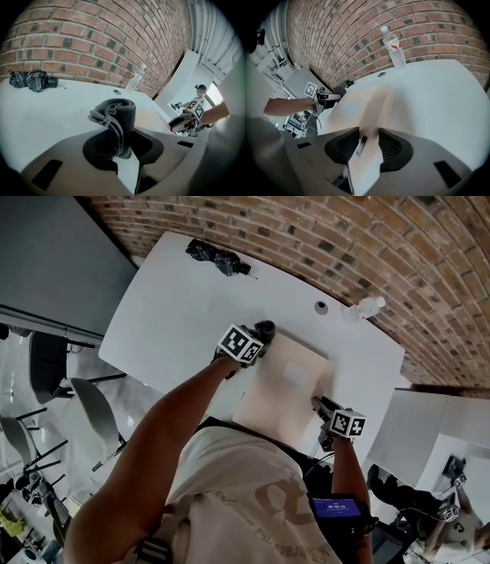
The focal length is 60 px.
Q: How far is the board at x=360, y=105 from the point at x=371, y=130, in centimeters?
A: 6.4cm
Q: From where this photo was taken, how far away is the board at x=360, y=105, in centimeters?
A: 13.8cm
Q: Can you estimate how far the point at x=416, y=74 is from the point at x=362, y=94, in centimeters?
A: 24.0cm
